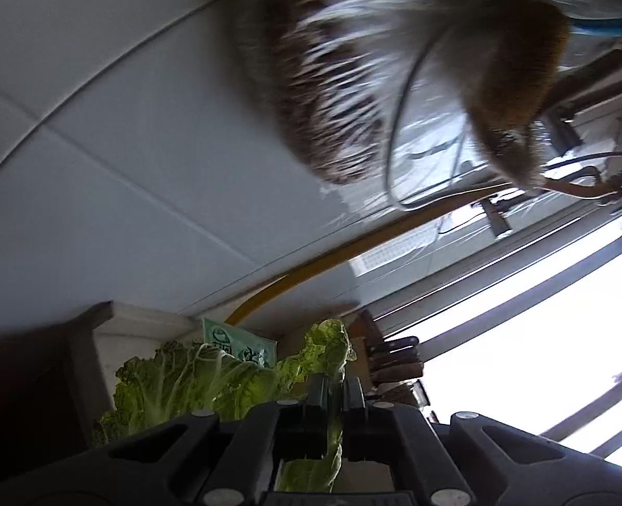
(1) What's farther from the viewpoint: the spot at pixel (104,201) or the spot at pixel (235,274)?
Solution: The spot at pixel (235,274).
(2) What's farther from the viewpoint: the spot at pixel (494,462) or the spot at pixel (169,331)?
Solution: The spot at pixel (169,331).
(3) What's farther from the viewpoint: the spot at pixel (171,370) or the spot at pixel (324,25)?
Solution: The spot at pixel (171,370).
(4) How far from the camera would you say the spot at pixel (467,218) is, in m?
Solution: 0.65 metres.
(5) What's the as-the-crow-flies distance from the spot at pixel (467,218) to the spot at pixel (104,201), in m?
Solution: 0.60 metres.
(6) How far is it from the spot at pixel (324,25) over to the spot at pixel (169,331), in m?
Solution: 0.41 metres.
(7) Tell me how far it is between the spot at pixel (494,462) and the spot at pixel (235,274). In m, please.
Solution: 0.38 metres.
